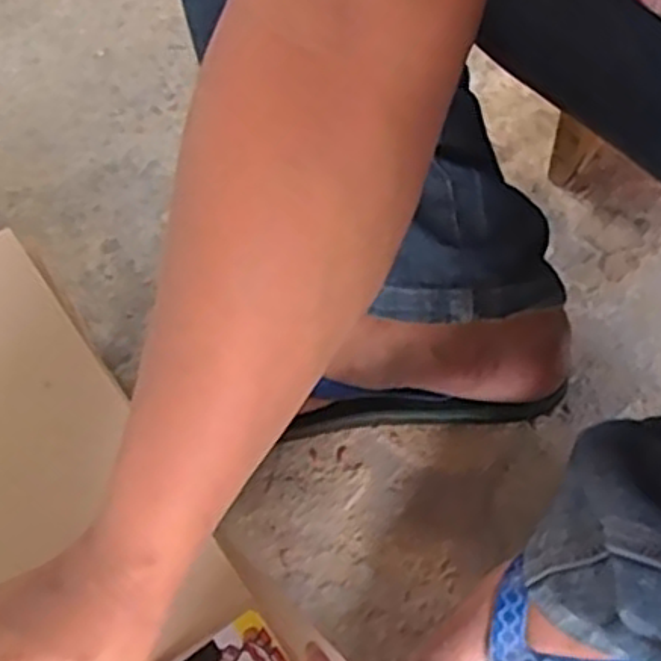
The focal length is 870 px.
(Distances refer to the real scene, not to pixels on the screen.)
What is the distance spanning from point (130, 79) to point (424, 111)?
50.3cm

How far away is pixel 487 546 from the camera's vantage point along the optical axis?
1.750ft

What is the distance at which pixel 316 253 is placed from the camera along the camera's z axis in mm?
339

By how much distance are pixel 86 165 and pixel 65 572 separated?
1.426 feet

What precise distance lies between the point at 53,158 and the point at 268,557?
0.392 metres

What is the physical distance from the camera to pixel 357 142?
32.7 centimetres

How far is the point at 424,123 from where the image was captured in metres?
0.341

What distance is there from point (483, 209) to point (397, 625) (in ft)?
0.796

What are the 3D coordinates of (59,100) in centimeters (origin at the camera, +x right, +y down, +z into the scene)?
(-24.2, -20.7, 75.7)

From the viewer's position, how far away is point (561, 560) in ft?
1.457

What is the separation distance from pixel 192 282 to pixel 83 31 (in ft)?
1.837

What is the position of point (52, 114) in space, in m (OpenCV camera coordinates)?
(-0.246, -0.192, 0.750)

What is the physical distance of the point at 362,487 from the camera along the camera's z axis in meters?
0.556

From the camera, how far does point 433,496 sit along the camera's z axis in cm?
55.1

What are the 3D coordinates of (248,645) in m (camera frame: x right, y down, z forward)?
(-0.040, 0.151, 0.431)

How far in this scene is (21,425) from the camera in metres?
0.497

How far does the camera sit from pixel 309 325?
0.349m
